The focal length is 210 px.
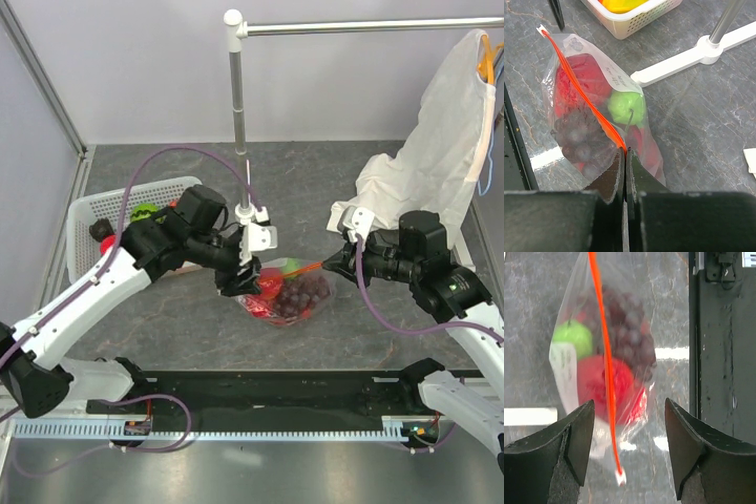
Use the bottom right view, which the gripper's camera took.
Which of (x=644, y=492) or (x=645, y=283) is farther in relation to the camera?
(x=645, y=283)

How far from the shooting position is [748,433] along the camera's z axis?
14.82 inches

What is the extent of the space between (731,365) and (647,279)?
232 mm

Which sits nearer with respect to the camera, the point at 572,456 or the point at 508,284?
the point at 572,456

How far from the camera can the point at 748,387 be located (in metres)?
0.38

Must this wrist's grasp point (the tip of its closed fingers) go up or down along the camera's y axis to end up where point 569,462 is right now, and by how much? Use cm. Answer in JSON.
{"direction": "down", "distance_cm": 1.8}

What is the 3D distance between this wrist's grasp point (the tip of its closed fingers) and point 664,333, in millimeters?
271

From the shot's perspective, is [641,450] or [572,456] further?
[641,450]

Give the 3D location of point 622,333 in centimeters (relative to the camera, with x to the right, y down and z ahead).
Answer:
(-0.8, -4.9, 22.6)

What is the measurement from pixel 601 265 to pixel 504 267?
188mm

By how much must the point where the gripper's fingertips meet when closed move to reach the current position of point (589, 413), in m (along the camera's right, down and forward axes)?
(-0.025, 0.003, -0.019)

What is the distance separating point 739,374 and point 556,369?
1.082ft

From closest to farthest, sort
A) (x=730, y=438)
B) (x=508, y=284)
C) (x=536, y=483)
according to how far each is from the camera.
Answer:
(x=536, y=483) < (x=730, y=438) < (x=508, y=284)

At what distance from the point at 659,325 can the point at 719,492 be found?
35.8 centimetres

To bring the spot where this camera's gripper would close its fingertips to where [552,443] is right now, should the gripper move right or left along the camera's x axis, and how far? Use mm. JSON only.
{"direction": "left", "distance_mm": 28}

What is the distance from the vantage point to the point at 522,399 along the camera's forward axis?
37.9 centimetres

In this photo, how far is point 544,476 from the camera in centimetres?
6.4

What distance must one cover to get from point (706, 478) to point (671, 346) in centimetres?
34.0

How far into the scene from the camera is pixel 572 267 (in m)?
0.40

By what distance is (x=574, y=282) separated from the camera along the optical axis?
39.6 centimetres

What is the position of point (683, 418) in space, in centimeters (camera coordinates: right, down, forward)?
(2.7, 2.1, 10.5)

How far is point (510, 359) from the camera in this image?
1.261 ft

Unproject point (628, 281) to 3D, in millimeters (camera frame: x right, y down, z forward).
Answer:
(-4, -188, 397)

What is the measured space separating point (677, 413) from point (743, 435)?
334 mm

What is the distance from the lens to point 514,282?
15.55 inches

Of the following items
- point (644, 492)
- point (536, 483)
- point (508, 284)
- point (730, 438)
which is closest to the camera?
point (536, 483)

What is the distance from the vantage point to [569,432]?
3.54 inches
